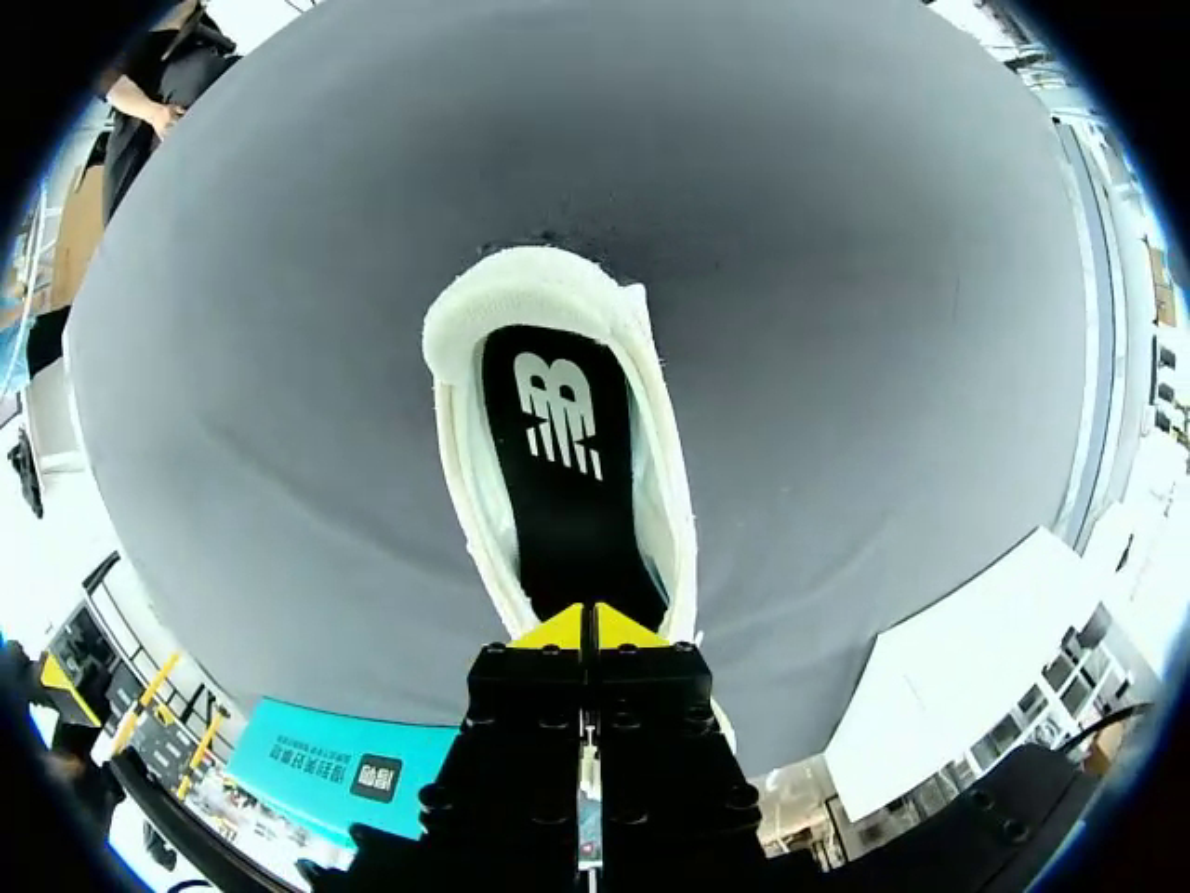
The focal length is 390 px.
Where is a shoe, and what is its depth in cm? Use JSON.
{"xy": [564, 466], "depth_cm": 17.0}
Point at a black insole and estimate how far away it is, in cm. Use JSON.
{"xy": [555, 389], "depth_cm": 15.7}
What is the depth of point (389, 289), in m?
0.17
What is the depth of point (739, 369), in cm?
19.5
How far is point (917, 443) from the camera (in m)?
0.21
